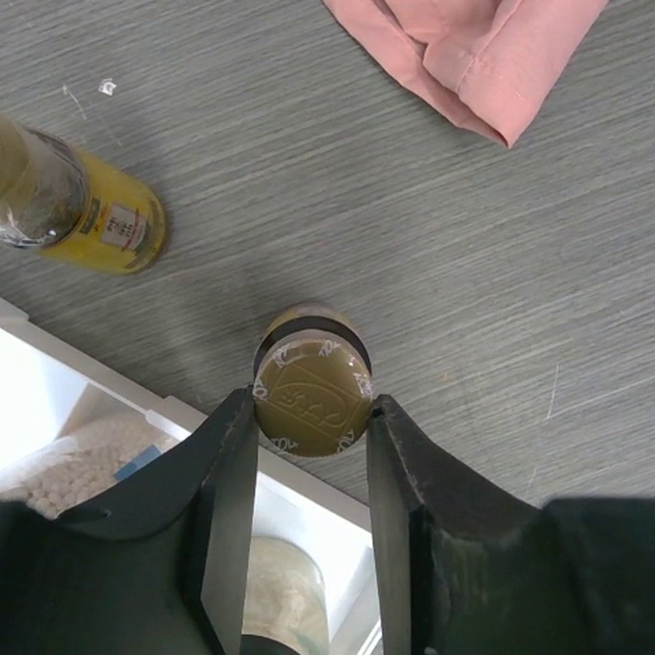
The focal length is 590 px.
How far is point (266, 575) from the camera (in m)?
0.253
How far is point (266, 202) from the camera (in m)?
0.281
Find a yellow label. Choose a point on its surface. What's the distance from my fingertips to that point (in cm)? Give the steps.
Where the fingertips would meet: pixel (309, 406), depth ~ 14.9 cm
Yellow label: pixel (113, 244), depth ~ 21.5 cm
Forward = object depth - fingertip depth = 21.5 - 14.9 = 6.6 cm
Right of the fingertips ~ -7.3 cm
Down from the fingertips ~ -5.1 cm
Straight-line distance = sqrt(forward**2 + right**2 + down**2) = sqrt(6.6**2 + (-7.3)**2 + (-5.1)**2) = 11.1 cm
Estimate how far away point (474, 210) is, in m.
0.283
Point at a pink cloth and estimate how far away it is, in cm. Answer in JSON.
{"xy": [475, 53], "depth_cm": 24.1}
